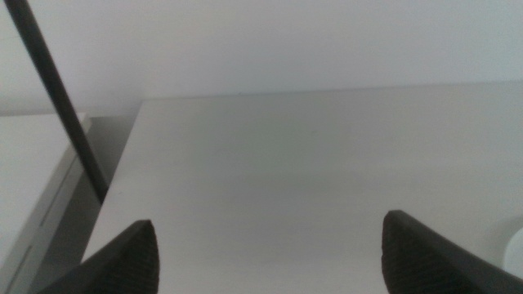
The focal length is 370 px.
20 centimetres forward along the gripper axis — would that still leave it short of the dark thin pole at (x=57, y=101)? Write 1 for yes and 0 for no.
Answer:
1
Give me the side offset to the dark thin pole at (x=57, y=101), measured from the fingertips. Round it. Say it as you would aloud.
Answer:
Left: twenty-two centimetres
